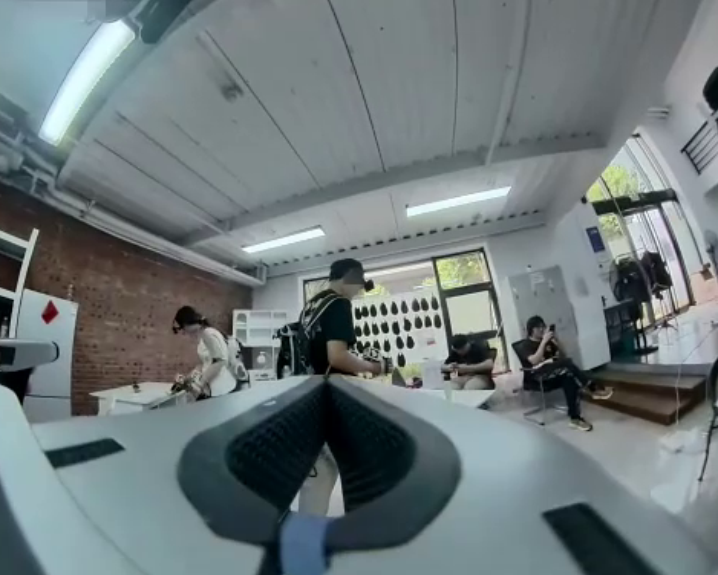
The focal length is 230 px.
How far is the surface at (179, 360) from me, looking through this camera (metres)? Roughly is fine. 2.8 meters
What is the depth value of the surface at (250, 262) (metres)? Roughly is fine. 4.5 meters
closer one? the surface at (464, 109) / the surface at (236, 116) The surface at (236, 116)
The surface at (247, 294): less than 2 meters from camera? No
Estimate depth: the surface at (296, 46). (in metres) Roughly is fine. 1.0 meters
What distance is there between the surface at (290, 124) and the surface at (247, 294) (metres)? Roughly is fine. 3.9 meters
What's the camera depth reading for the surface at (290, 124) (metres)? Roughly is fine. 1.6 meters
